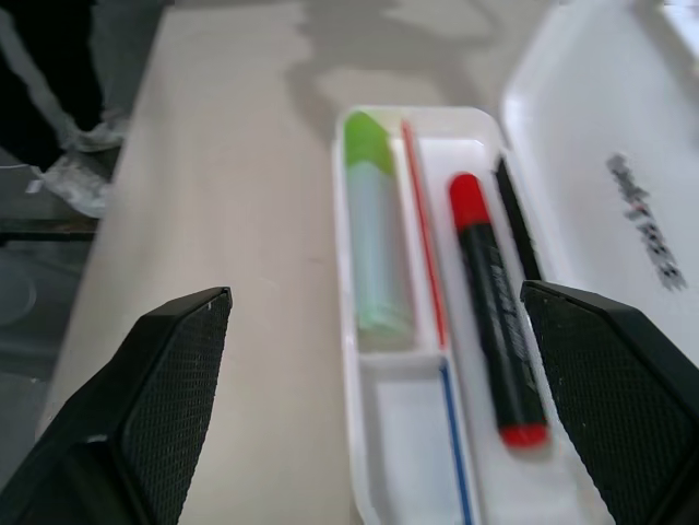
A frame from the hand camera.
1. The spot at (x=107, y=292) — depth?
About 0.197 m from the camera.
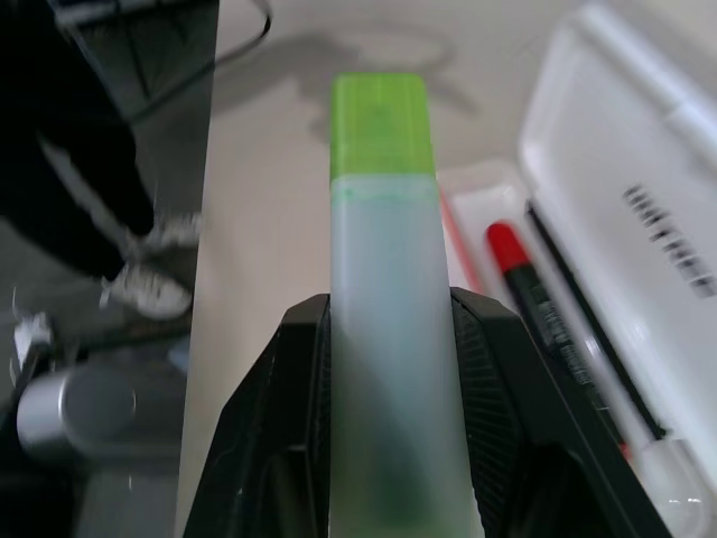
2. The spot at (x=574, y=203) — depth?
About 0.227 m from the camera.
